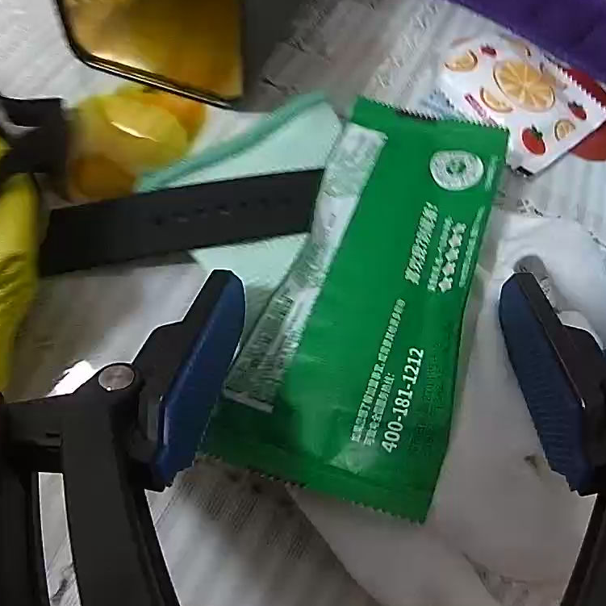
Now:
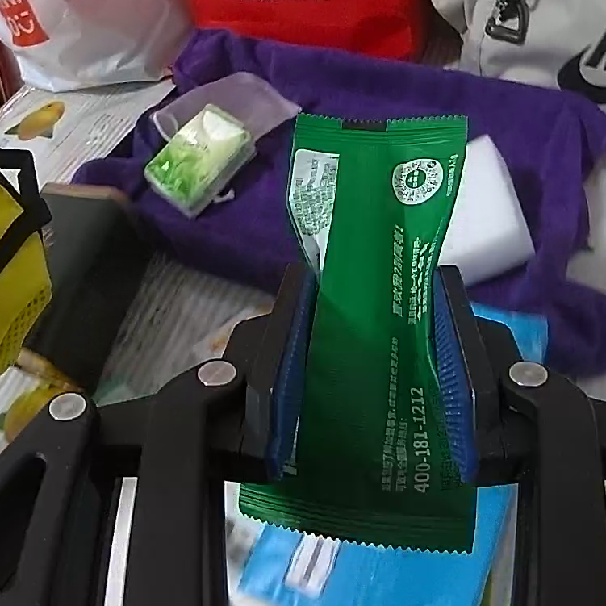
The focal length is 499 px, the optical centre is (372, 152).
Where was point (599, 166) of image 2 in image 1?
out of view
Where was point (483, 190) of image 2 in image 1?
out of view
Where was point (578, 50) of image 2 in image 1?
out of view
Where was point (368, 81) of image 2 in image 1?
out of view
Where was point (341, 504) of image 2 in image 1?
on the gripper
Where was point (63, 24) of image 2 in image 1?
out of view
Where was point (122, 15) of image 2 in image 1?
out of view
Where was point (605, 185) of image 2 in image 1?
out of view
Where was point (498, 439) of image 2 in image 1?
on the gripper
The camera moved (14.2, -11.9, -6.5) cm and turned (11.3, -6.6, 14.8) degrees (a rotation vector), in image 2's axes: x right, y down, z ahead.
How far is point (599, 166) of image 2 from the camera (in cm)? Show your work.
Match in image 1: out of view, so can't triangulate
Depth ≈ 34.8 cm
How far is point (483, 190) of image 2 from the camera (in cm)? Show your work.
Match in image 1: out of view, so can't triangulate
Depth ≈ 27.4 cm
